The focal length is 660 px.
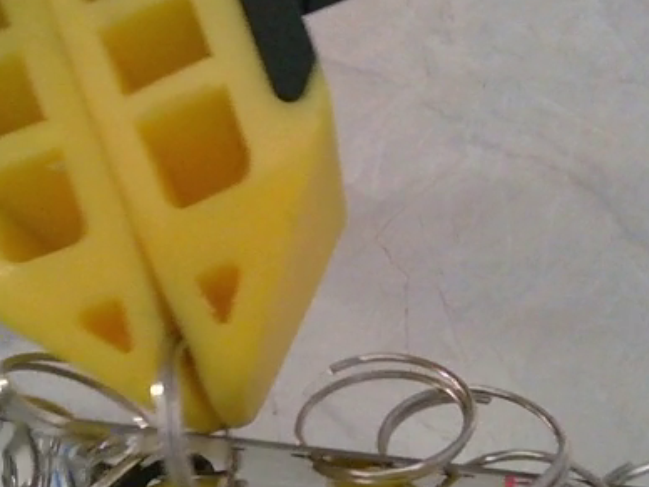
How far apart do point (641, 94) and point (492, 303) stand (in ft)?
0.634

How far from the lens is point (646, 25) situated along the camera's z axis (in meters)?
0.483

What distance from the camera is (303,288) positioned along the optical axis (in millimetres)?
80

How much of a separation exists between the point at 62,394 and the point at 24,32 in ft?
0.988

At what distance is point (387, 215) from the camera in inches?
15.33

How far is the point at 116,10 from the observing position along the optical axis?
2.66 inches

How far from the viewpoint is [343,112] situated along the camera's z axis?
0.461 metres

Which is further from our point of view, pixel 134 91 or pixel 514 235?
pixel 514 235

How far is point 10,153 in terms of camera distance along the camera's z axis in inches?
2.62

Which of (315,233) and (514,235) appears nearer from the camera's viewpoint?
(315,233)

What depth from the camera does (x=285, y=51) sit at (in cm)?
6.9

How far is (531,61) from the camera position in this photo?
1.549 ft

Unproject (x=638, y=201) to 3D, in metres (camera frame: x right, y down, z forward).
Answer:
(0.169, -0.023, 0.373)

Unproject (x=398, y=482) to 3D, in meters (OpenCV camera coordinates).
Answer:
(0.009, 0.030, 0.083)

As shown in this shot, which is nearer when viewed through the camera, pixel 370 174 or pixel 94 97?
pixel 94 97

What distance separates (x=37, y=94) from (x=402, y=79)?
0.431 m

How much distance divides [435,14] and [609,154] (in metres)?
0.200
